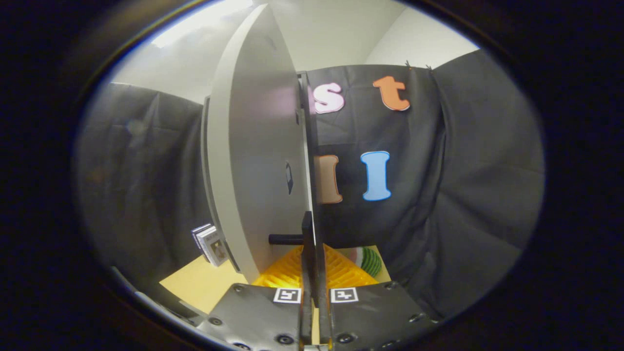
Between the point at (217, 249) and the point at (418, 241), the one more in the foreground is the point at (217, 249).
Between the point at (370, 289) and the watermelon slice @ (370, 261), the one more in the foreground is the point at (370, 289).
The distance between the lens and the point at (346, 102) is 77.2 cm.
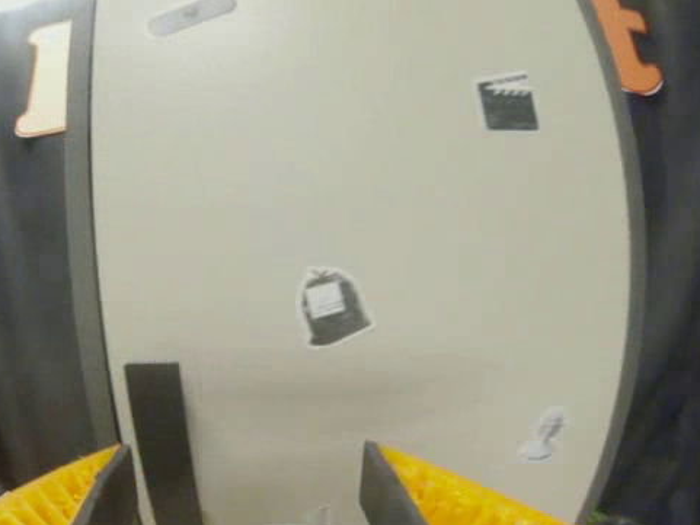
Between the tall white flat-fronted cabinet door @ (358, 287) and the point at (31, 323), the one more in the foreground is the tall white flat-fronted cabinet door @ (358, 287).
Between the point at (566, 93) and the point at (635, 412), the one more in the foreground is the point at (566, 93).
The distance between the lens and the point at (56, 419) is 71.4 cm.
